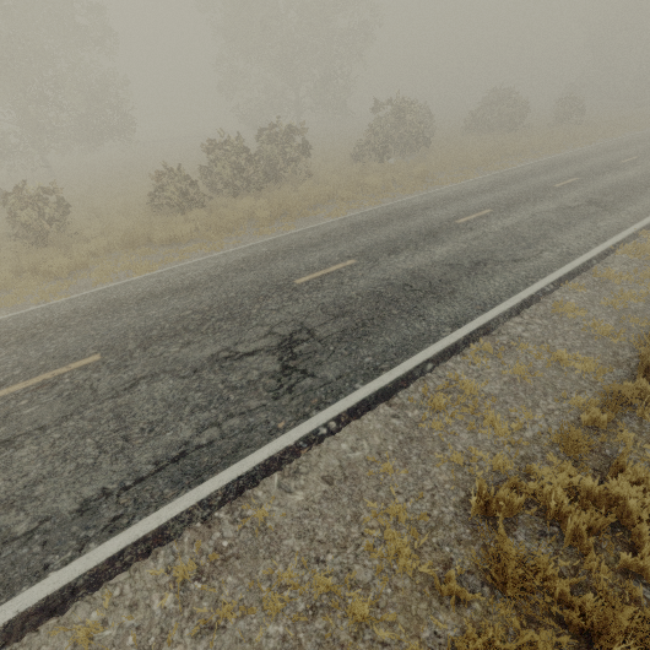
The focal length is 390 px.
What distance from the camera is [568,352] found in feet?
20.8

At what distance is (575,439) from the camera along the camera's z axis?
4441 mm

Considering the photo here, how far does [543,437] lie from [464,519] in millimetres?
1649

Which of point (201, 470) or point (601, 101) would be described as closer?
point (201, 470)

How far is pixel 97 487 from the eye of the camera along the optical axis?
14.6 ft

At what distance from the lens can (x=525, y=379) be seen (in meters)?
5.81

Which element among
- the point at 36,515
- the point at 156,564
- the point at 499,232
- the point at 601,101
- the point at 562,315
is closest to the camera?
the point at 156,564

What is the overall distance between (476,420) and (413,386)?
0.98 meters

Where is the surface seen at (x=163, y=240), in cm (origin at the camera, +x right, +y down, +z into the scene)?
(-537, -281, 1301)

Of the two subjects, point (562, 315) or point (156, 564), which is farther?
point (562, 315)

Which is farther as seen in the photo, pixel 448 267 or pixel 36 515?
pixel 448 267

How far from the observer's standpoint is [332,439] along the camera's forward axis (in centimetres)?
504

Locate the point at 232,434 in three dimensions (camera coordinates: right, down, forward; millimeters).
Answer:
(-1186, 1401, 5030)

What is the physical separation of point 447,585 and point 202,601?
217 cm

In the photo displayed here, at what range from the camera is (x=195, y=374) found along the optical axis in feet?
20.0

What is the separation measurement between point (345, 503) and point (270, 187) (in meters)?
16.9

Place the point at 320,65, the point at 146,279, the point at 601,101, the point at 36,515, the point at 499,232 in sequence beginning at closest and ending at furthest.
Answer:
1. the point at 36,515
2. the point at 146,279
3. the point at 499,232
4. the point at 320,65
5. the point at 601,101

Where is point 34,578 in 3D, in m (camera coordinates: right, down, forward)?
(-2.71, 2.36, 3.66)

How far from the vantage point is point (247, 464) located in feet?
15.3

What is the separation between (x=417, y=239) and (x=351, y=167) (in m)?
13.4

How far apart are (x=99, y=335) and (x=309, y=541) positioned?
18.5ft
